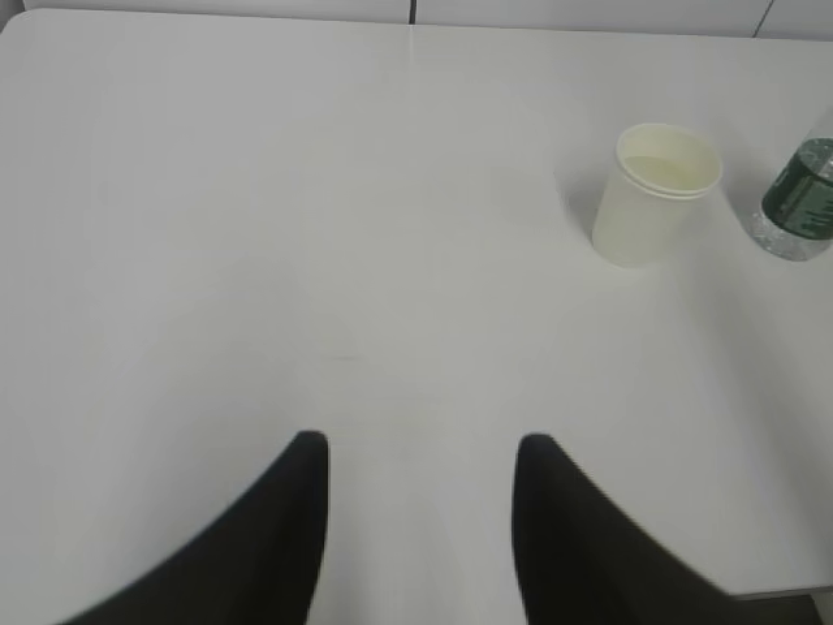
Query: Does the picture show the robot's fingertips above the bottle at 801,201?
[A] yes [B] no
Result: [B] no
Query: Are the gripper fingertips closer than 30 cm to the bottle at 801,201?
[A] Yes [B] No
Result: [B] No
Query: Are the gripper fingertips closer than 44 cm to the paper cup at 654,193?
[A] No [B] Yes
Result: [B] Yes
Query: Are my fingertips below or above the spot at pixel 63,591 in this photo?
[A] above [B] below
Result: [A] above
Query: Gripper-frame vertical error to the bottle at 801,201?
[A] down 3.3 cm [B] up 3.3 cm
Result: [A] down 3.3 cm
